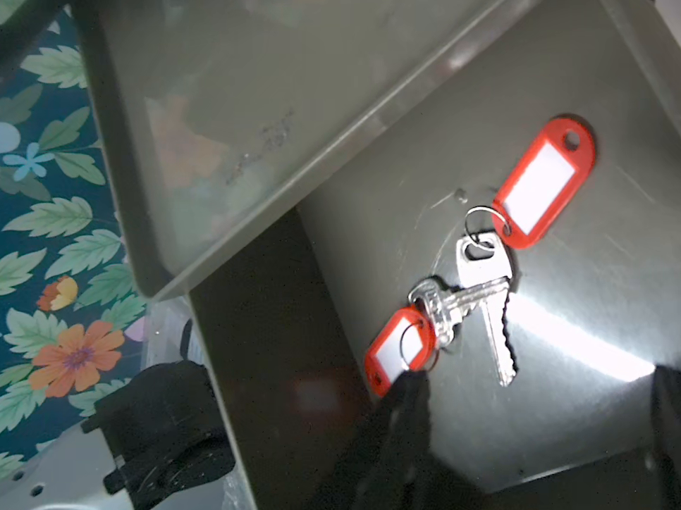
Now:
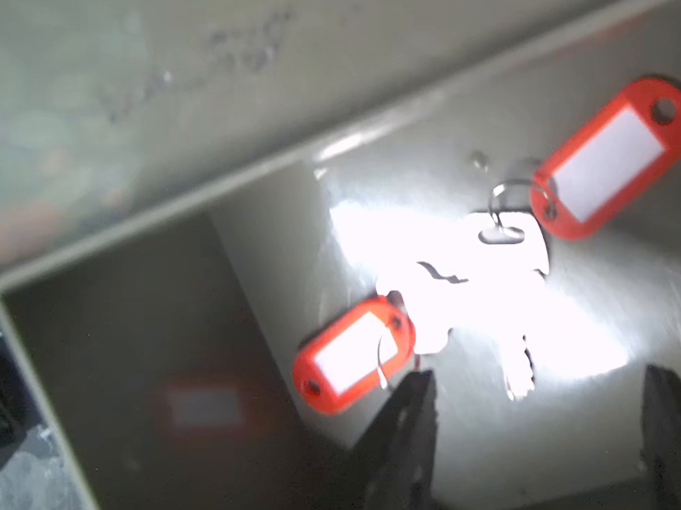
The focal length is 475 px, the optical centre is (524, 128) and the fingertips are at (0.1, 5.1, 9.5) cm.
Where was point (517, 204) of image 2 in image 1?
[488, 226]
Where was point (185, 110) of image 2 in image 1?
[254, 169]
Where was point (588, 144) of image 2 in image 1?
[524, 173]
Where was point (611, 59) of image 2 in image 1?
[532, 105]
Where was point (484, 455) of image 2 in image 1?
[491, 437]
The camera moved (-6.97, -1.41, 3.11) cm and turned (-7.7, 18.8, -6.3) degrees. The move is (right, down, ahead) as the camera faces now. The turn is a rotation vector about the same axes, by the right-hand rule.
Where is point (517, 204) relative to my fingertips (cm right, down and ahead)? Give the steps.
Same point in image 1: (488, 226)
Lens distortion: small
Without the rotation = (488, 226) rotated by (7.7, -18.8, 6.3) degrees = (315, 152)
Parallax in x = 315 - 517 = -202 px
Pixels from centre = 315 - 524 = -209 px
Depth = (focal length · move right - pixels from centre · move ahead) / parallax = (475 · (-6.97) - (-209) · 3.11) / (-202) = (-3310.75 - (-649.99)) / (-202) = -2660.76 / (-202) = 13.2 cm
Right of the camera = (x - centre x) · depth / focal length = (517 - 524) · 13.2 / 475 = -0.2 cm
Down from the camera = (y - centre y) · depth / focal length = (204 - 128) · 13.2 / 475 = 2.1 cm
Offset = (right, down, depth) - fingertips = (-0.2, 2.1, 13.2) - (0.1, 5.1, 9.5) = (-0.3, -3.0, 3.7) cm
Would closing now pinch that exact spot? no
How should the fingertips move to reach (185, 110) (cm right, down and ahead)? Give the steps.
Same point in image 1: (254, 169)
Lens distortion: small
Without the rotation = (254, 169) rotated by (7.7, -18.8, 6.3) degrees = (-12, 58)
Parallax in x = -12 - 185 = -197 px
Pixels from centre = -12 - 524 = -536 px
Depth = (focal length · move right - pixels from centre · move ahead) / parallax = (475 · (-6.97) - (-536) · 3.11) / (-197) = (-3310.75 - (-1666.96)) / (-197) = -1643.79 / (-197) = 8.3 cm
Right of the camera = (x - centre x) · depth / focal length = (185 - 524) · 8.3 / 475 = -5.9 cm
Down from the camera = (y - centre y) · depth / focal length = (110 - 128) · 8.3 / 475 = -0.3 cm
Offset = (right, down, depth) - fingertips = (-5.9, -0.3, 8.3) - (0.1, 5.1, 9.5) = (-6.0, -5.4, -1.2) cm
Would closing now pinch that exact spot? no
